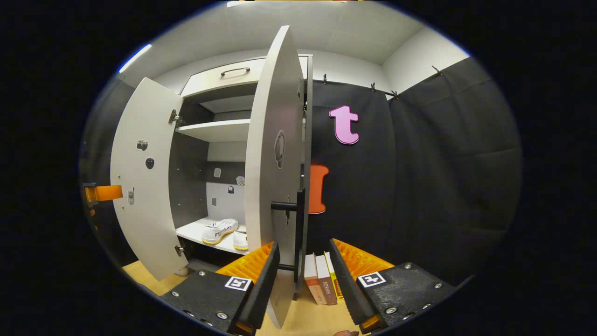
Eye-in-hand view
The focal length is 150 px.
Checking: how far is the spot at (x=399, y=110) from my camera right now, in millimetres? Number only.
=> 821
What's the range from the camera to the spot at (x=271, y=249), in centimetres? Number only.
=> 12.3
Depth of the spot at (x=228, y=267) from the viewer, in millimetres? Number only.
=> 81
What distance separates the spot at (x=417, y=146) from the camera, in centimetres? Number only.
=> 68.0
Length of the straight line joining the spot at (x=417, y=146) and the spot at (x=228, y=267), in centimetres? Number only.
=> 100.9
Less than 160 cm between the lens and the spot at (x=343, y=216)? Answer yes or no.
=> yes
